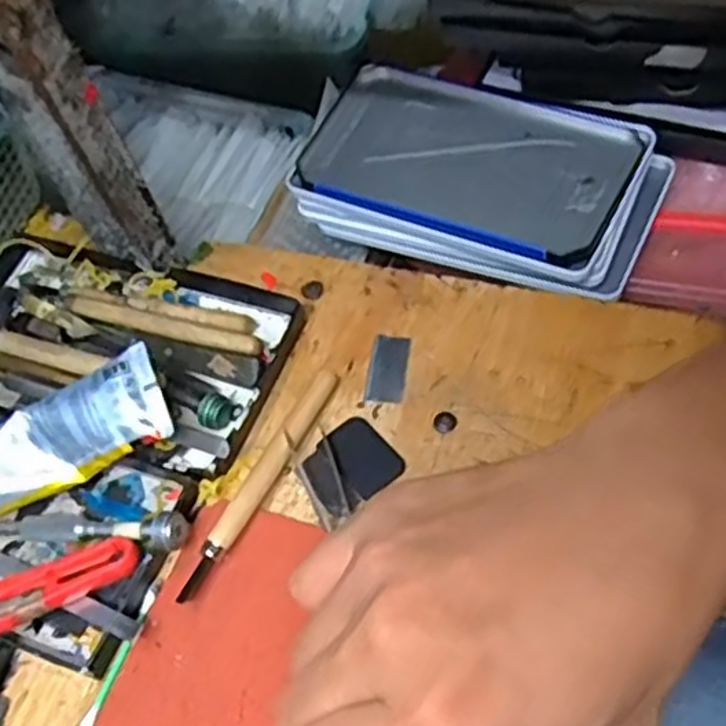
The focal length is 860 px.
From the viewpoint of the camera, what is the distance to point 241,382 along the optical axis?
1.397 ft

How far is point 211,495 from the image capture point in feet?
1.30

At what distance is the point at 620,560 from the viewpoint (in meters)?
0.20

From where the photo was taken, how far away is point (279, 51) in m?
0.71

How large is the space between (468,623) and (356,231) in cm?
33.3

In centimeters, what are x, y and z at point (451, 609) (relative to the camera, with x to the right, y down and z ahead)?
(2.2, 6.0, 20.1)

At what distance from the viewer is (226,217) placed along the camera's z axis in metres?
0.63

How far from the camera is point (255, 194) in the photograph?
64.0 centimetres

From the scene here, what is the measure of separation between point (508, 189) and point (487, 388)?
0.12 meters

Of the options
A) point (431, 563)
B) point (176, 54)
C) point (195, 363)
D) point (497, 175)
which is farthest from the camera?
point (176, 54)

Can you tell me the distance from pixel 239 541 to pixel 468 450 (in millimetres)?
112

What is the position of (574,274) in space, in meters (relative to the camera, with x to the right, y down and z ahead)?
(0.108, -0.043, 0.446)

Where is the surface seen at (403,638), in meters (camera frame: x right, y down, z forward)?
(0.010, 0.067, 0.200)

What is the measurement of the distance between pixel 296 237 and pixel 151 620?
0.936 feet

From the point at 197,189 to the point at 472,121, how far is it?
0.23 metres

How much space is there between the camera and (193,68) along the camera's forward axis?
71.7cm

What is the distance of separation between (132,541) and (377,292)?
0.18m

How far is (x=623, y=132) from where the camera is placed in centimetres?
48.1

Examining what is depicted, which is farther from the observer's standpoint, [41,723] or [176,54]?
[176,54]

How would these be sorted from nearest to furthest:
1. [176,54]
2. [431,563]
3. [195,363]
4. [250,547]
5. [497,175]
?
[431,563] → [250,547] → [195,363] → [497,175] → [176,54]

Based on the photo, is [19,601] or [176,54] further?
[176,54]

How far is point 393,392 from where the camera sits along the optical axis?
41.7 centimetres
